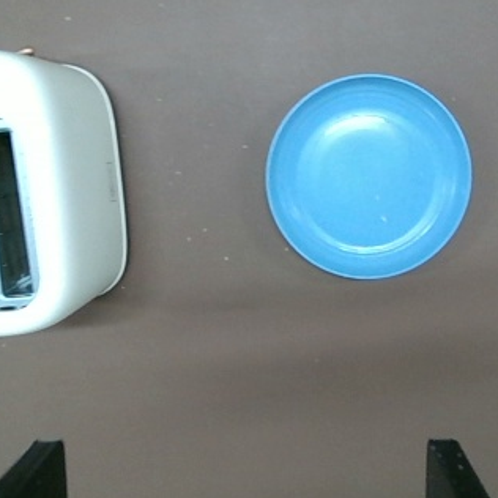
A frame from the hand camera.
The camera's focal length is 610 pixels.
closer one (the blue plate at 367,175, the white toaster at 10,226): The white toaster.
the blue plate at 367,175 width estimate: 19.8 cm.
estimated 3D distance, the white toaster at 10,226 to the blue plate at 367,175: 33.0 cm.
